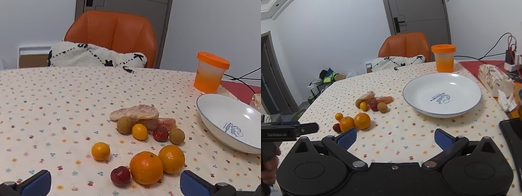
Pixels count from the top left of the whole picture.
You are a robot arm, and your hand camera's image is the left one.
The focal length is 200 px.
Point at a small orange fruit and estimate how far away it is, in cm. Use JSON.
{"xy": [101, 151], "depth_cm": 26.2}
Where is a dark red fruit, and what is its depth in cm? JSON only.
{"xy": [120, 176], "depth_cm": 22.9}
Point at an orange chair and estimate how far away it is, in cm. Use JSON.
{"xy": [111, 34], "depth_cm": 99.3}
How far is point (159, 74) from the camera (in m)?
0.615
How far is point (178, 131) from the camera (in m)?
0.317
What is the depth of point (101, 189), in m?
0.231
